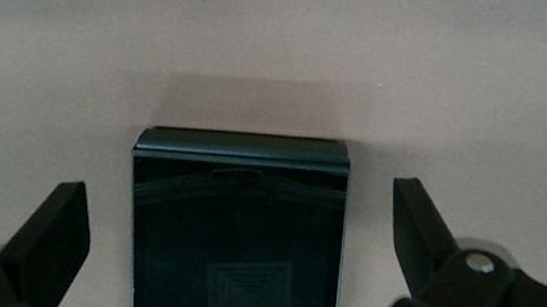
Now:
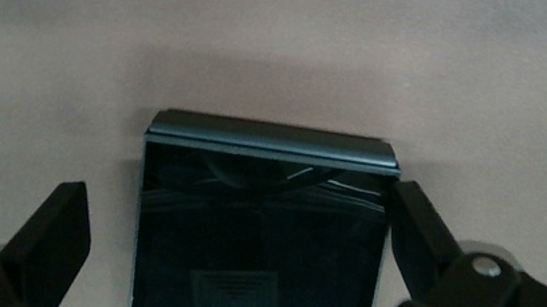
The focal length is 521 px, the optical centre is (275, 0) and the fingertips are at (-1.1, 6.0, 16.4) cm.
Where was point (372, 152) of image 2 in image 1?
[330, 153]
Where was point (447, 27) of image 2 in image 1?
[415, 35]
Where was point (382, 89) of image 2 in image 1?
[358, 91]
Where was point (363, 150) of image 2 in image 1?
[324, 152]
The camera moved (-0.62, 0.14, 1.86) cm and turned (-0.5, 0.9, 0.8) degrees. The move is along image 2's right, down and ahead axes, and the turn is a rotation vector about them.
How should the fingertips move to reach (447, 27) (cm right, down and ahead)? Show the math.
In image 1: (415, 35)
Lens distortion: small
Without the rotation = (415, 35) rotated by (0.5, -0.9, -0.8) degrees = (407, 28)
Parallax in x = 407 - 447 = -40 px
Pixels from centre = 407 - 275 = 132 px
Depth = (focal length * move right - pixels from centre * move ahead) / parallax = (521 * (-0.62) - 132 * 1.86) / (-40) = (-323.02 - 245.52) / (-40) = -568.54 / (-40) = 14.2 cm
Right of the camera = (x - centre x) * depth / focal length = (447 - 275) * 14.2 / 521 = 4.7 cm
Down from the camera = (y - centre y) * depth / focal length = (27 - 0) * 14.2 / 521 = 0.7 cm
Offset = (right, down, depth) - fingertips = (4.7, 0.7, 14.2) - (-1.1, 6.0, 16.4) = (5.8, -5.3, -2.2) cm
Between the fingers? no
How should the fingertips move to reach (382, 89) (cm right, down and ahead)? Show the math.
In image 1: (358, 91)
Lens distortion: small
Without the rotation = (358, 91) rotated by (0.5, -0.9, -0.8) degrees = (351, 85)
Parallax in x = 351 - 382 = -31 px
Pixels from centre = 351 - 275 = 76 px
Depth = (focal length * move right - pixels from centre * move ahead) / parallax = (521 * (-0.62) - 76 * 1.86) / (-31) = (-323.02 - 141.36) / (-31) = -464.38 / (-31) = 15.0 cm
Right of the camera = (x - centre x) * depth / focal length = (382 - 275) * 15.0 / 521 = 3.1 cm
Down from the camera = (y - centre y) * depth / focal length = (89 - 0) * 15.0 / 521 = 2.6 cm
Offset = (right, down, depth) - fingertips = (3.1, 2.6, 15.0) - (-1.1, 6.0, 16.4) = (4.2, -3.4, -1.4) cm
Between the fingers? no
